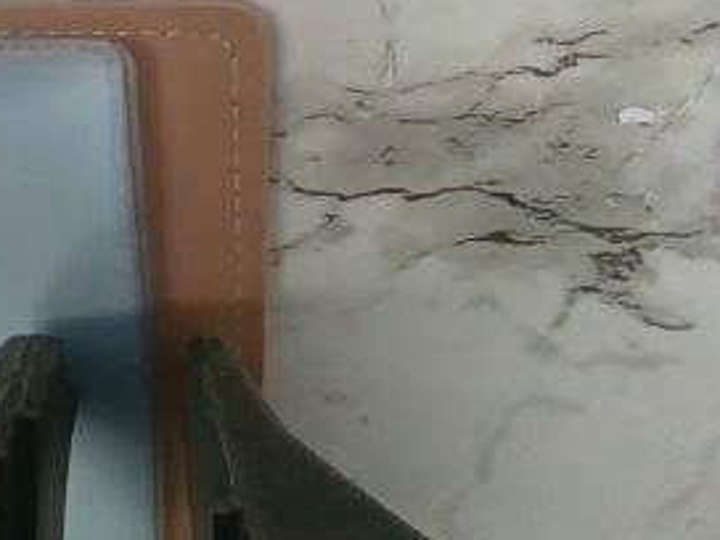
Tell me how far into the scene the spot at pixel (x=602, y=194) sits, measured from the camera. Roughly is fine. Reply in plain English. The depth of the spot at pixel (x=602, y=194) is 14 cm.
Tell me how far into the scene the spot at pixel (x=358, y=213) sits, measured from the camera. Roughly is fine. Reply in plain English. The depth of the spot at pixel (x=358, y=213) is 14 cm.
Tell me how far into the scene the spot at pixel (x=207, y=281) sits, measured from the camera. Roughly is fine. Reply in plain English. The depth of the spot at pixel (x=207, y=281) is 15 cm.
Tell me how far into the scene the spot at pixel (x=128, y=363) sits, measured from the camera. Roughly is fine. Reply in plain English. The depth of the spot at pixel (x=128, y=363) is 15 cm.
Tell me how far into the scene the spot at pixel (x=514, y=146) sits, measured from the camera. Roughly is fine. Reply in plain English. The depth of the spot at pixel (x=514, y=146) is 14 cm.
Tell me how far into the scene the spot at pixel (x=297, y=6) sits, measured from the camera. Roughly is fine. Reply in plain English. The depth of the spot at pixel (x=297, y=6) is 14 cm.
